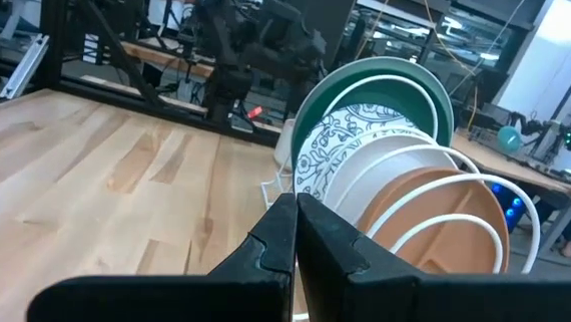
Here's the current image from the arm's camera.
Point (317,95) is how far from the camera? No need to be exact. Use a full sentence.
From the viewpoint of this photo, point (317,95) is 459 millimeters away.
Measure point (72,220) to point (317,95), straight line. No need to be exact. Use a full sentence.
As the crow flies, point (72,220) to point (317,95) is 333 millimeters.
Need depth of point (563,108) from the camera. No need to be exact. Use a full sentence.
From where the picture was taken, point (563,108) is about 3439 millimeters away.
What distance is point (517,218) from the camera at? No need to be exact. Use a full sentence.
Point (517,218) lies at roughly 3127 millimeters from the camera.
